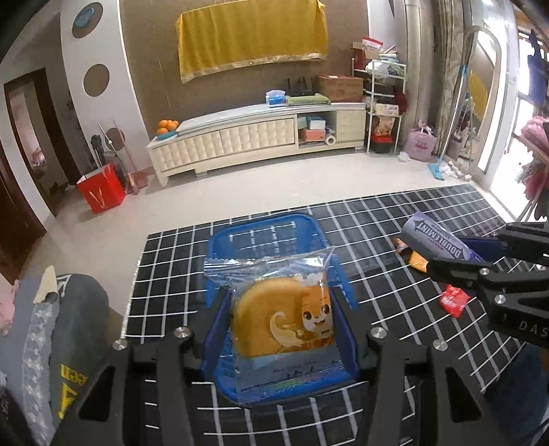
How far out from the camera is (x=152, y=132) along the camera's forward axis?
1654 millimetres

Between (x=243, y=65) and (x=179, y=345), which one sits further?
(x=243, y=65)

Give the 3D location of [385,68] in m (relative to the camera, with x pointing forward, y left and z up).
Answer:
(1.207, -0.839, 1.205)

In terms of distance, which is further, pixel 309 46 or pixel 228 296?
pixel 309 46

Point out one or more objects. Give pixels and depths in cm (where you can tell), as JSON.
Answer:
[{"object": "blue basket", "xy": [265, 225], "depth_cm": 35.3}, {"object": "small red packet", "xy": [453, 300], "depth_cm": 31.0}, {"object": "clear-wrapped round cake packet", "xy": [283, 322]}]

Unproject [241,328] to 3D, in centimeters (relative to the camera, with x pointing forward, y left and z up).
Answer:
(9.5, 1.6, -5.0)

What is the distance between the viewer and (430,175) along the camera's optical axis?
141.4 cm

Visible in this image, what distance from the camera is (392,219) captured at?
50.5 cm

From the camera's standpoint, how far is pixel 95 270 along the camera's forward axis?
1.057 meters

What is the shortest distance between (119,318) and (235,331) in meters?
0.807

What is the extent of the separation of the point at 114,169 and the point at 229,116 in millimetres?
1118

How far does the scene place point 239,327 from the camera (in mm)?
96

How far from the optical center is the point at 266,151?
1.615 meters

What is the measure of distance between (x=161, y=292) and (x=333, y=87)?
1705mm

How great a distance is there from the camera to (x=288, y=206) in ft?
4.172

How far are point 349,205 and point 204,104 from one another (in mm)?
1613

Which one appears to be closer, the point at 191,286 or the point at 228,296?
the point at 228,296

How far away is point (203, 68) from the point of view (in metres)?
1.317
